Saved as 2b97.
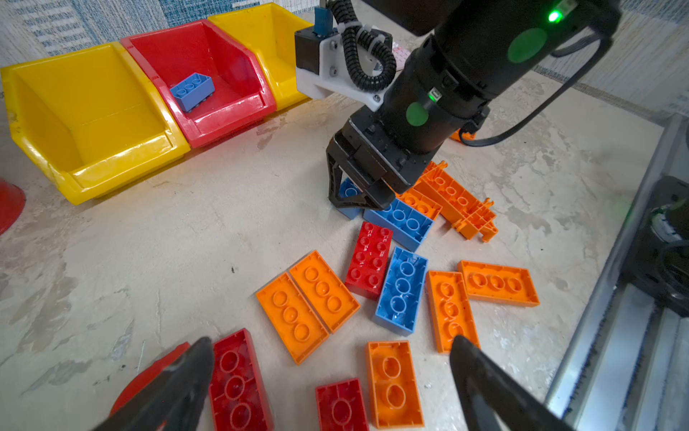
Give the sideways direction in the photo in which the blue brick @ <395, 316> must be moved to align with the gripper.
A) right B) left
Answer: B
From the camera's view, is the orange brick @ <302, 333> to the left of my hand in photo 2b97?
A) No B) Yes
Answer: B
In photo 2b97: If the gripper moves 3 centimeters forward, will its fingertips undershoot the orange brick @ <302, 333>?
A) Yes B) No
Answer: A
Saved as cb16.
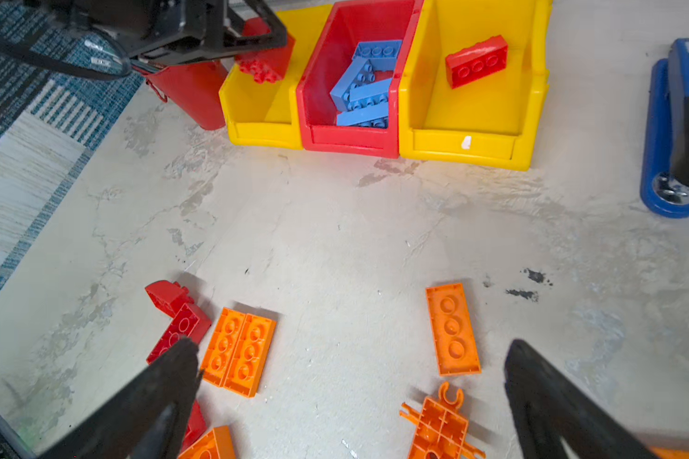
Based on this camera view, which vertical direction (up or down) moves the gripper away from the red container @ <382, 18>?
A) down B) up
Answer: A
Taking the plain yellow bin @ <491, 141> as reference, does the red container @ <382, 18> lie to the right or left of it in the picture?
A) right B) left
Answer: B
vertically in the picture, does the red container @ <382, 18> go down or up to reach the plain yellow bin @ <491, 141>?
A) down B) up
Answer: A
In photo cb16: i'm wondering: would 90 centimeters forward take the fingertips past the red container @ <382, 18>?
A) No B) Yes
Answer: B
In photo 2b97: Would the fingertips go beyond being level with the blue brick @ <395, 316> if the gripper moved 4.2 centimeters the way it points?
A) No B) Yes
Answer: A
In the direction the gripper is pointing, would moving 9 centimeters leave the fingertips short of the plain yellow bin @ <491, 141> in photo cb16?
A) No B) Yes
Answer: B
